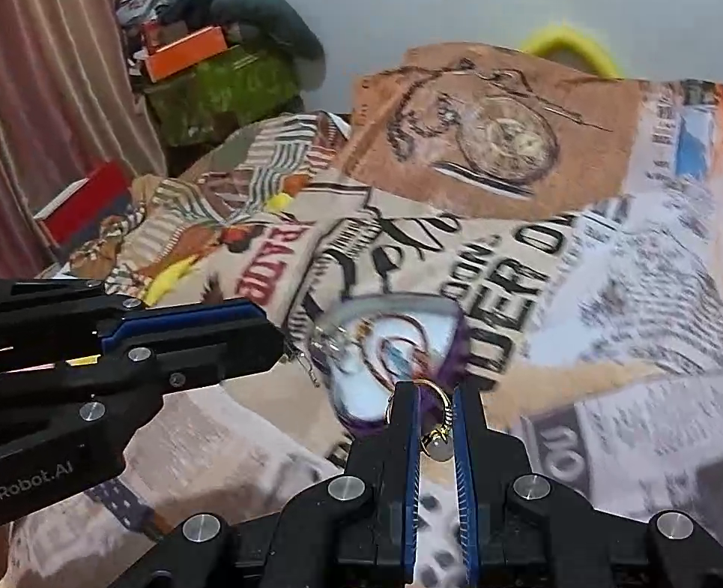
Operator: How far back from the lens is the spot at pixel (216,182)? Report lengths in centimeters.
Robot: 105.9 cm
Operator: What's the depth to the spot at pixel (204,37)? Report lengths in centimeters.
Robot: 130.1 cm
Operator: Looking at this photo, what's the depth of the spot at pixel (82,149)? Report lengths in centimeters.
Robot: 154.9 cm
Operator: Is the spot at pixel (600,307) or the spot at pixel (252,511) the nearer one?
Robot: the spot at pixel (252,511)
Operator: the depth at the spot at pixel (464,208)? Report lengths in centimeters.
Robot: 50.4 cm
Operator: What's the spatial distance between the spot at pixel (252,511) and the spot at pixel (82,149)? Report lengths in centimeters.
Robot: 182.2 cm
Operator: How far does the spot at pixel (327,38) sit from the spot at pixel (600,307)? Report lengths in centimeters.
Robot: 160.9 cm
